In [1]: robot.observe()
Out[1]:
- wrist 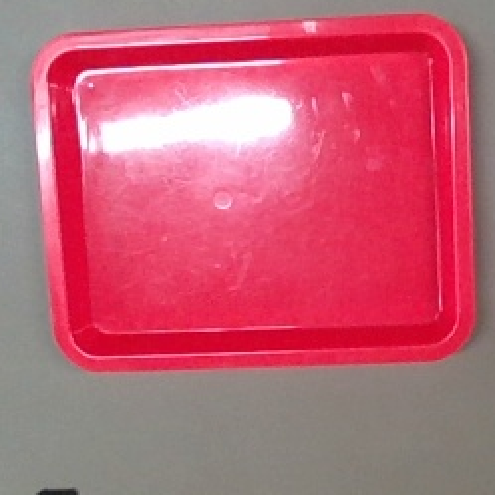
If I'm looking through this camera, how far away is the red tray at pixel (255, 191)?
61.7 centimeters.
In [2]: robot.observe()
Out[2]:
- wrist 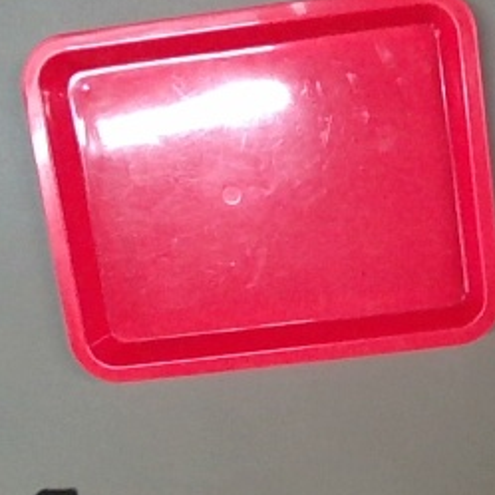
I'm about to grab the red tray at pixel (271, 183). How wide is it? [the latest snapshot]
33.4 centimeters.
